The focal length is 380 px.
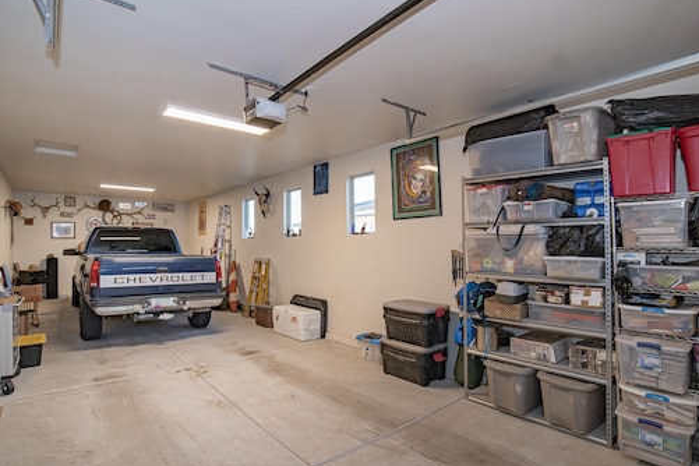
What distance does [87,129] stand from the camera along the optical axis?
177 inches

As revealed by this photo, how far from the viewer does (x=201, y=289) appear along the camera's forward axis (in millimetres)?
5544

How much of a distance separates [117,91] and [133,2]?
1491mm

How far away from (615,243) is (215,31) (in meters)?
3.12

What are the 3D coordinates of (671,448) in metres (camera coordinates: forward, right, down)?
(2.23, 1.97, 1.32)

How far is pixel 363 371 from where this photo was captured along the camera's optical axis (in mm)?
4182

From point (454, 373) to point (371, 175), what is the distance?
2.79 metres

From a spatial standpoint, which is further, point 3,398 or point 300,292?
point 300,292

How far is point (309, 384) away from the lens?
3753 millimetres

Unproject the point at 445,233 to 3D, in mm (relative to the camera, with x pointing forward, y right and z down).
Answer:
(4281, 1098, 14)

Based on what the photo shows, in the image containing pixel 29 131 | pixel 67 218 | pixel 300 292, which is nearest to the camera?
pixel 29 131

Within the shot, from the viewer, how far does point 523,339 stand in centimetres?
314

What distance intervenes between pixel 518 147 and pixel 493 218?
634 mm

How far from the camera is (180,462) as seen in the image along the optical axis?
2.39 meters

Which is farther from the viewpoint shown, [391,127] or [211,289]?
[211,289]

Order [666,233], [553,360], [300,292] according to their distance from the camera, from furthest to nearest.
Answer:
1. [300,292]
2. [553,360]
3. [666,233]

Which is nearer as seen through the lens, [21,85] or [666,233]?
[666,233]

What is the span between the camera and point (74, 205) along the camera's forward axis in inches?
407

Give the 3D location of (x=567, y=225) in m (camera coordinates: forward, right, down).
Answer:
(3.02, 1.76, -0.06)

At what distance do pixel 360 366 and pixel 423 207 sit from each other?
6.61 ft

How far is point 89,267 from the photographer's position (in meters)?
4.91

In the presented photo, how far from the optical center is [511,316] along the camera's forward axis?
3.15 metres

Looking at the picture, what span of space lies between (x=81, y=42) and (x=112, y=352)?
385 centimetres
